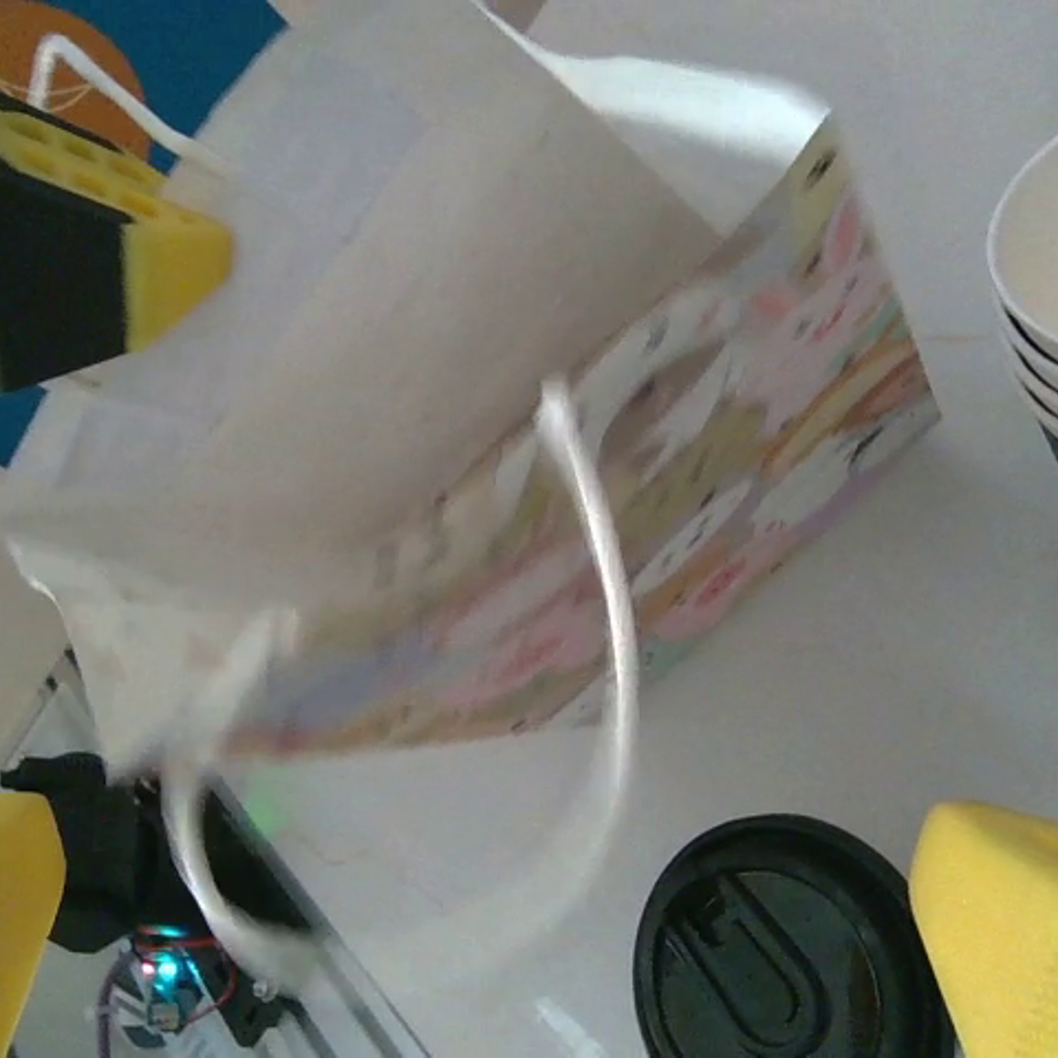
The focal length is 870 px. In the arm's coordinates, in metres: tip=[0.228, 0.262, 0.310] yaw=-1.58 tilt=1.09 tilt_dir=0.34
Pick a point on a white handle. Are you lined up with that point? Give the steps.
White handle: at (417, 959)
Where the gripper would land, going straight down: (867, 945)
Error right in the picture: about -0.243 m
Error up in the picture: about 0.010 m
Picture right, in the arm's axes = (cos(yaw), sin(yaw)) = (cos(-1.58), sin(-1.58)) = (-0.009, -1.000)
Picture up, in the arm's axes = (-sin(yaw), cos(yaw)) = (1.000, -0.009)
Move = error right * picture right + error up * picture up = -0.243 * (-0.009, -1.000) + 0.010 * (1.000, -0.009) = (0.012, 0.243) m
Goal = tip + move = (0.228, 0.262) + (0.012, 0.243) = (0.240, 0.505) m
Length of the move = sqrt(0.012^2 + 0.243^2) = 0.243 m
Lined up (within 0.02 m)? 0.243 >= 0.02, so no
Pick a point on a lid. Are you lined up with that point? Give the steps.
Lid: at (779, 948)
Where the gripper would land, going straight down: (867, 945)
Error right in the picture: about -0.022 m
Error up in the picture: about 0.000 m
Picture right, in the arm's axes = (cos(yaw), sin(yaw)) = (cos(-1.58), sin(-1.58)) = (-0.009, -1.000)
Picture up, in the arm's axes = (-sin(yaw), cos(yaw)) = (1.000, -0.009)
Move = error right * picture right + error up * picture up = -0.022 * (-0.009, -1.000) + 0.000 * (1.000, -0.009) = (0.000, 0.022) m
Goal = tip + move = (0.228, 0.262) + (0.000, 0.022) = (0.228, 0.284) m
Length of the move = sqrt(0.000^2 + 0.022^2) = 0.022 m
Lined up (within 0.02 m)? 0.022 >= 0.02, so no
